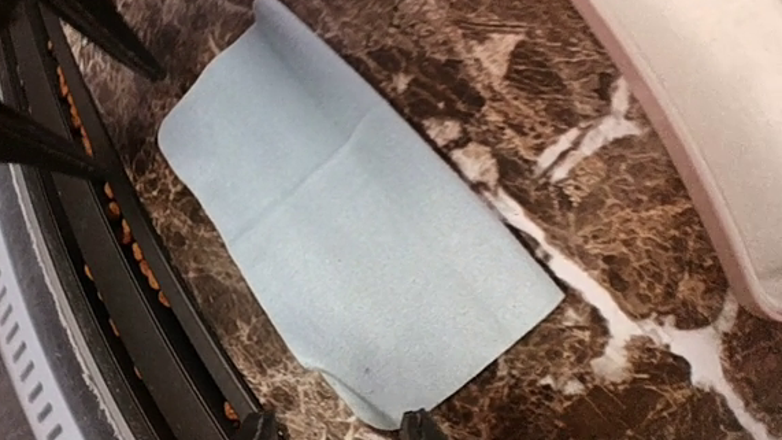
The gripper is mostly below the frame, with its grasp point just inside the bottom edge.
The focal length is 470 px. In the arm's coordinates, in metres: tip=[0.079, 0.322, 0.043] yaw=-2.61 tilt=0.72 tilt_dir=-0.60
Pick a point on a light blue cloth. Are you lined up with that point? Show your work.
Light blue cloth: at (386, 276)
Going straight down, the gripper lands at: (377, 400)
Gap right in the picture ~ 0.003 m
Gap up in the picture ~ 0.035 m
Picture right, in the arm's axes = (cos(yaw), sin(yaw)) = (cos(-2.61), sin(-2.61)) = (-0.862, -0.507)
Picture up, in the arm's axes = (-sin(yaw), cos(yaw)) = (0.507, -0.862)
Move = gap right * picture right + gap up * picture up = 0.003 * (-0.862, -0.507) + 0.035 * (0.507, -0.862) = (0.015, -0.032) m
Goal = tip + move = (0.079, 0.322) + (0.015, -0.032) = (0.094, 0.290) m
Length of the move = sqrt(0.015**2 + (-0.032)**2) = 0.035 m
Lined up (within 0.02 m)? 0.035 >= 0.02, so no
